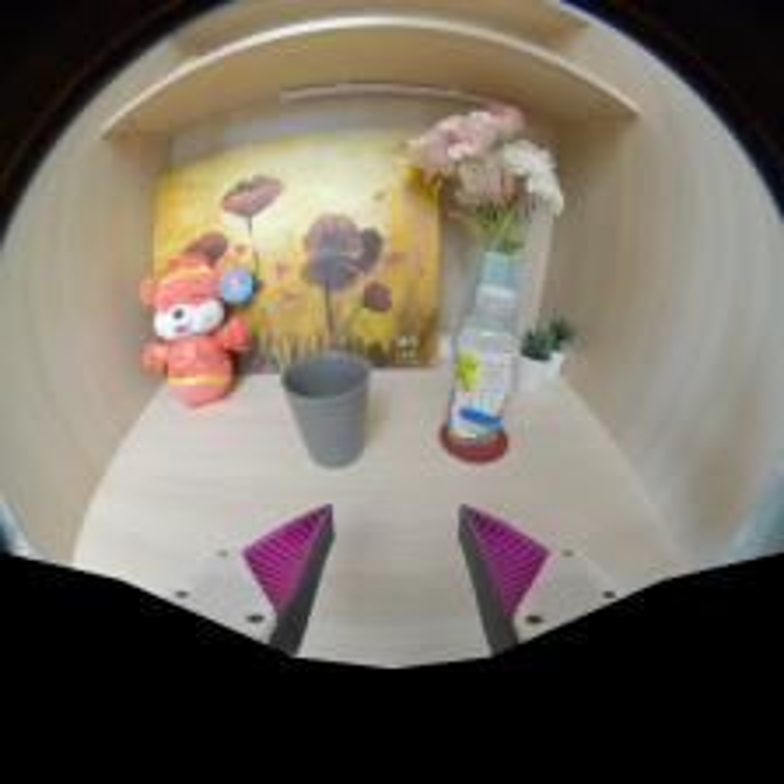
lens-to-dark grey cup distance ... 260 mm
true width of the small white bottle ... 58 mm
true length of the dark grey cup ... 117 mm
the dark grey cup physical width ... 69 mm
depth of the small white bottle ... 282 mm
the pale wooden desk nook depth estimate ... 286 mm
